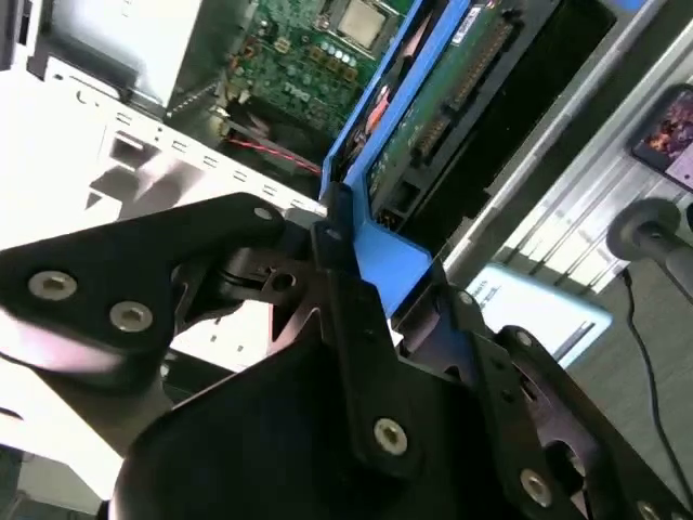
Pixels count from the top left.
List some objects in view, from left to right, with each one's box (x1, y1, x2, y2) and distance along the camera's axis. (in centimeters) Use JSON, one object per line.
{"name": "green circuit board", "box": [368, 4, 512, 199], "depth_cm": 11.4}
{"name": "smartphone", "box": [629, 84, 693, 193], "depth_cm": 46.2}

